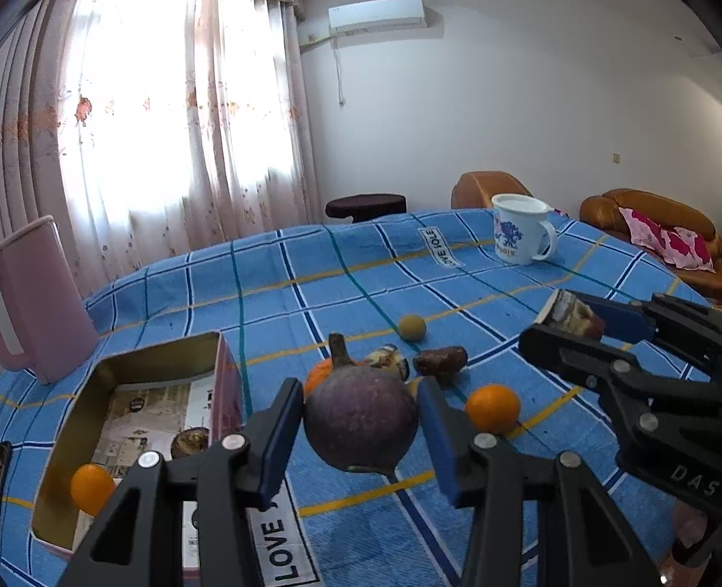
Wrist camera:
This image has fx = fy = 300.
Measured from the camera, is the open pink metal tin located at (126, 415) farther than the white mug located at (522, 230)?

No

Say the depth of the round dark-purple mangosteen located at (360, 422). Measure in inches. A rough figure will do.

4 inches or so.

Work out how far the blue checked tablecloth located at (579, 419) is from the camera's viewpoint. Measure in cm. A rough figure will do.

Maybe 16 centimetres.

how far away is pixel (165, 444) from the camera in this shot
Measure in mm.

Its depth is about 171 millimetres.

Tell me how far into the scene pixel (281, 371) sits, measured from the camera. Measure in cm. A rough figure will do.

About 25 centimetres from the camera.

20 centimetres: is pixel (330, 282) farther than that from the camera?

Yes

